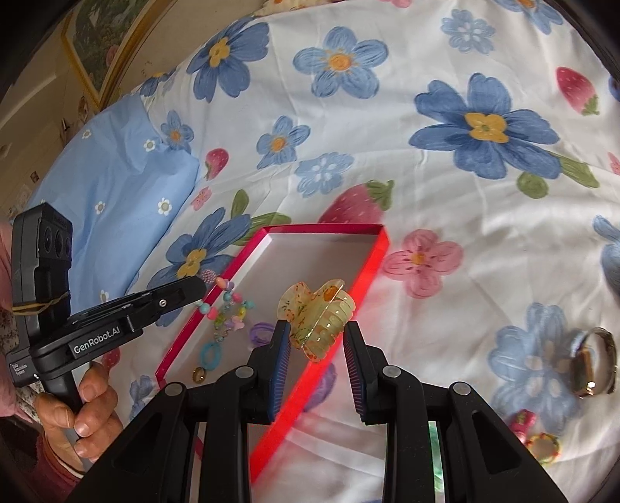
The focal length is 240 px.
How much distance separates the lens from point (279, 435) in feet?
0.487

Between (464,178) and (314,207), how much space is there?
23.4 cm

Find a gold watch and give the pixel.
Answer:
(592, 368)

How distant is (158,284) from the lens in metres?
0.441

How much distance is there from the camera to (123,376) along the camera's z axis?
0.311 meters

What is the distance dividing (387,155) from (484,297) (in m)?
0.274

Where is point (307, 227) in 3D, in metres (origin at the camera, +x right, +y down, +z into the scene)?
(-0.010, -0.050, 0.316)

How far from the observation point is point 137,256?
527 mm

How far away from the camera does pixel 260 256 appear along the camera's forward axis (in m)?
0.362

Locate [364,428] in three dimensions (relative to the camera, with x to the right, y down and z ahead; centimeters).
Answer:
(3.7, 11.9, 14.2)

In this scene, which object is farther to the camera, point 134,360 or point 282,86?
point 282,86

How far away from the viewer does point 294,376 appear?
199 millimetres

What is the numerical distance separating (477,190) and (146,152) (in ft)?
3.101

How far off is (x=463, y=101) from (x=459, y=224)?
28.9 cm

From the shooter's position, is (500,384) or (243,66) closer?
(500,384)

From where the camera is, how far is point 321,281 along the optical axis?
265 mm

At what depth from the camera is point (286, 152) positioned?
0.469 m

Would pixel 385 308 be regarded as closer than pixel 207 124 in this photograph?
Yes
